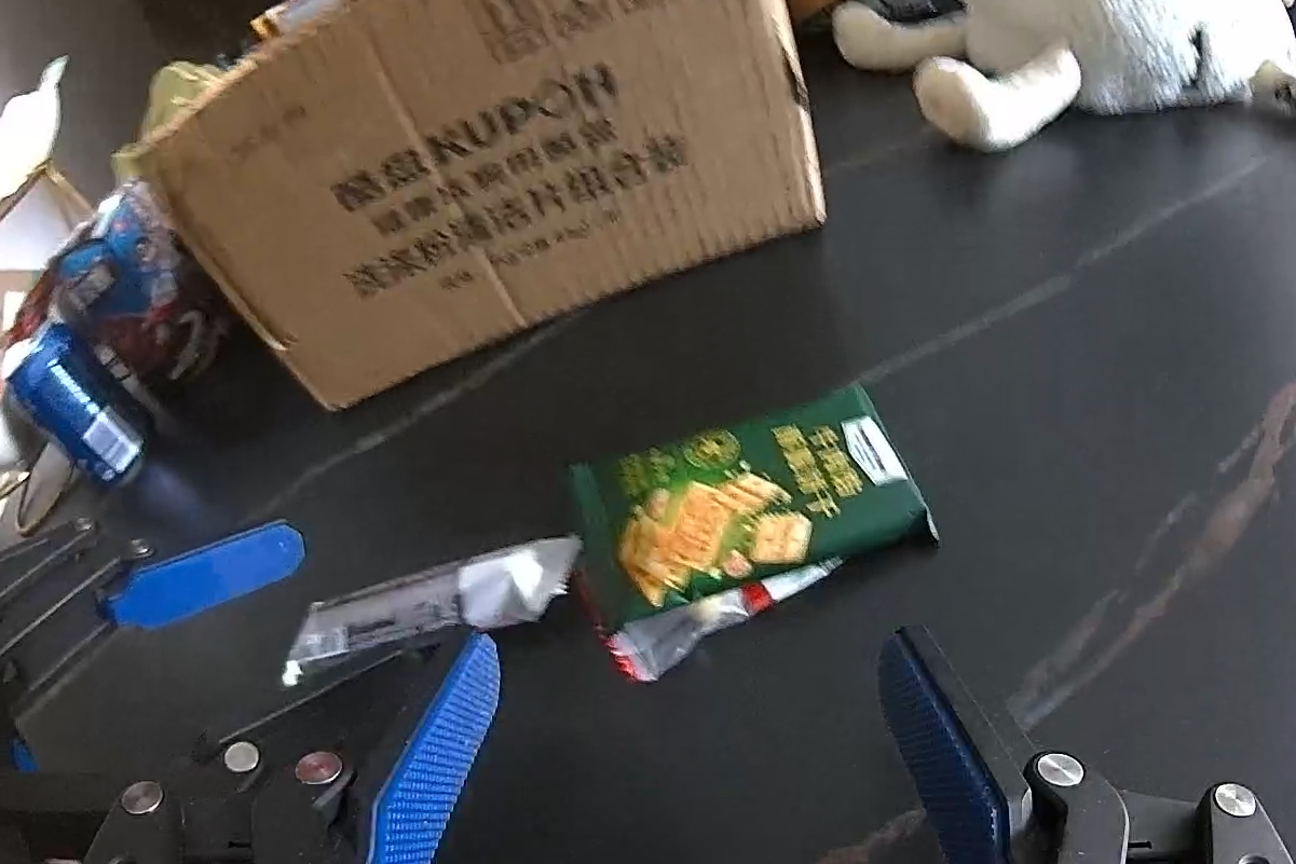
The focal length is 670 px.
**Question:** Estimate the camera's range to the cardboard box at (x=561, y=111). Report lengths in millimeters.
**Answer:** Roughly 197 mm.

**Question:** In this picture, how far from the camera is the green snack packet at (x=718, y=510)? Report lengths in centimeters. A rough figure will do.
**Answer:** It's 16 cm away.

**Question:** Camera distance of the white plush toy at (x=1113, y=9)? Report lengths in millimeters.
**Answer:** I'd say 219 mm.

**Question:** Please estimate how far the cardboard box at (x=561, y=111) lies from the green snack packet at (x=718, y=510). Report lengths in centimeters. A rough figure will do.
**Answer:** 14 cm or so.

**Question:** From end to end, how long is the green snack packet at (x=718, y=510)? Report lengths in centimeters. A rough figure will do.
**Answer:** Around 9 cm long.

